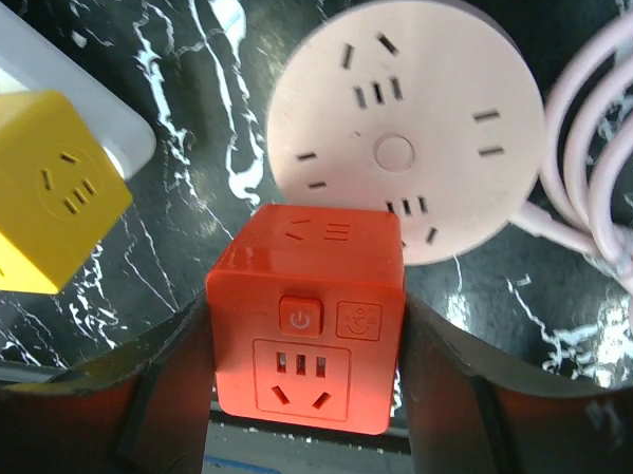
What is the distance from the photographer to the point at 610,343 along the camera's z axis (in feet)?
0.675

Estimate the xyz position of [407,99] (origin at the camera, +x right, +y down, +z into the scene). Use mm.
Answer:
(31, -47, 141)

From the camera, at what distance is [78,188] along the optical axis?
17.0 centimetres

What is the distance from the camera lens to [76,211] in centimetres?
17.0

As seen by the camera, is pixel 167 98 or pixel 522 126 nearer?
pixel 522 126

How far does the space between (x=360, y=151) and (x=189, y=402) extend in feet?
0.338

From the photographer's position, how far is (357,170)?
16.0 centimetres

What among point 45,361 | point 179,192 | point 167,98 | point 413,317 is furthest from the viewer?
point 45,361

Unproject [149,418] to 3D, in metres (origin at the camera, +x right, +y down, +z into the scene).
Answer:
(-0.032, 0.034, 0.077)

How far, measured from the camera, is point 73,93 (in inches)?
7.06

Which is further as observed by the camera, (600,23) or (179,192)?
(179,192)

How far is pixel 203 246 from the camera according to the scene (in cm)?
24.5

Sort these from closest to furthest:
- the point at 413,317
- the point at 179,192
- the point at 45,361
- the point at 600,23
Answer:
1. the point at 413,317
2. the point at 600,23
3. the point at 179,192
4. the point at 45,361

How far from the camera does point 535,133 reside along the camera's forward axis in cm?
13.7

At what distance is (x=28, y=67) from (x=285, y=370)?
164 millimetres

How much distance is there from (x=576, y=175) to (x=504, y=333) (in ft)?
0.320

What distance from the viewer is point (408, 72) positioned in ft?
0.448

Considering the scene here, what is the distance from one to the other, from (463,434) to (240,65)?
0.164 m

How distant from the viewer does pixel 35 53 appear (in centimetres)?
17.6

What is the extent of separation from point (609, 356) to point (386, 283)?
0.556 feet

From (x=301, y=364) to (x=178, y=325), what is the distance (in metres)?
0.041

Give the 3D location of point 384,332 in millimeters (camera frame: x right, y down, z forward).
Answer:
(19, 27, 118)

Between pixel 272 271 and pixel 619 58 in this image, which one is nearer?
pixel 272 271
